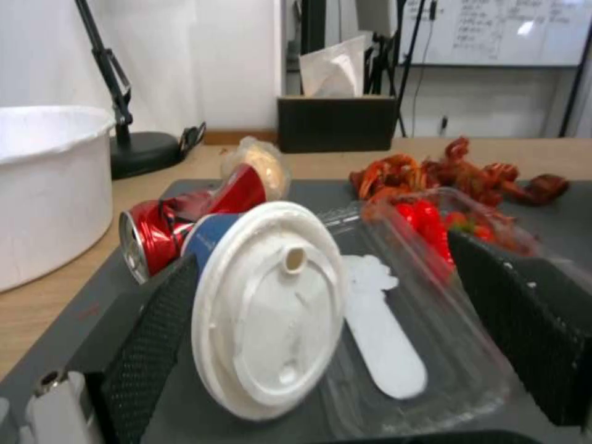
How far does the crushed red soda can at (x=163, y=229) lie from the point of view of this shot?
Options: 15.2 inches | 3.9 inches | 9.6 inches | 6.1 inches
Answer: 9.6 inches
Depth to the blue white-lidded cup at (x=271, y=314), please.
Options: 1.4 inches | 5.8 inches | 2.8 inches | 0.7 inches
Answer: 5.8 inches
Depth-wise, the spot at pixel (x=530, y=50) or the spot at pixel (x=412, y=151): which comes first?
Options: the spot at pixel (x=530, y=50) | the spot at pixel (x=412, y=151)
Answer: the spot at pixel (x=412, y=151)
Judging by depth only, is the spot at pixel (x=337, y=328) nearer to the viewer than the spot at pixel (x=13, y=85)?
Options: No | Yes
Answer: Yes
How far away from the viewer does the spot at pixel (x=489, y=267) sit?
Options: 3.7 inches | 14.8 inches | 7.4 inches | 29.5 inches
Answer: 3.7 inches
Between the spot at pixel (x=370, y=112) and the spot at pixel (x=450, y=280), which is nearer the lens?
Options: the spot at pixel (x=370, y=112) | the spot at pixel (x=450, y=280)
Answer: the spot at pixel (x=450, y=280)
